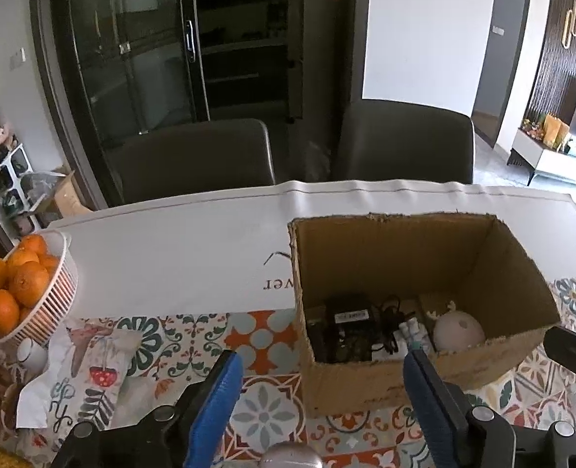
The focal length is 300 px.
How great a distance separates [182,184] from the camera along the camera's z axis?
0.640 meters

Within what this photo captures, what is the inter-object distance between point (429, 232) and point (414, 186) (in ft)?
1.081

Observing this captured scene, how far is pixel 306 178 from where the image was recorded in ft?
5.852

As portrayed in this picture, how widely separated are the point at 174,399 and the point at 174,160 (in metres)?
0.498

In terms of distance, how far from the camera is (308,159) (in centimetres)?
170.2

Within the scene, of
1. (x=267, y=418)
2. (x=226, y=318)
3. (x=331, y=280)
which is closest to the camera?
(x=267, y=418)

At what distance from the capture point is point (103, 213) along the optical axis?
599mm

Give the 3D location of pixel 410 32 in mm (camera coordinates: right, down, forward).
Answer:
(489, -909, 1024)

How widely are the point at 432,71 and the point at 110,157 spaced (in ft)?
5.714

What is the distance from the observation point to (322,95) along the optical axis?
4.742 ft

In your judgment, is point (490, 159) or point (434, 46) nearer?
point (434, 46)

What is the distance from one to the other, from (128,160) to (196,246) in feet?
1.092

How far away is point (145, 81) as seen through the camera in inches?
48.83

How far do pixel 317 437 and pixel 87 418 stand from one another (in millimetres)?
263

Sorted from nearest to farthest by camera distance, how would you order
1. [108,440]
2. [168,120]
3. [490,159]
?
1. [108,440]
2. [168,120]
3. [490,159]

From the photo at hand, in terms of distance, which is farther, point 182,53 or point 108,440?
point 182,53

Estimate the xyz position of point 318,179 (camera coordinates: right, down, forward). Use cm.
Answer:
(18.0, -33.1, 177.5)

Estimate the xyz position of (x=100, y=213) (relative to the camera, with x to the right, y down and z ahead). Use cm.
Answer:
(-43.4, -6.2, 59.9)

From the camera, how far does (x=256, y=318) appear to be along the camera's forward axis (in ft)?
1.237

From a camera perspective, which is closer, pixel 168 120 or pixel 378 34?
pixel 378 34

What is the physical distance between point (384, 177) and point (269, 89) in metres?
2.650

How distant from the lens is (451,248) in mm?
306

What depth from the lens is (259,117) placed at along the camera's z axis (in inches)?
110.70
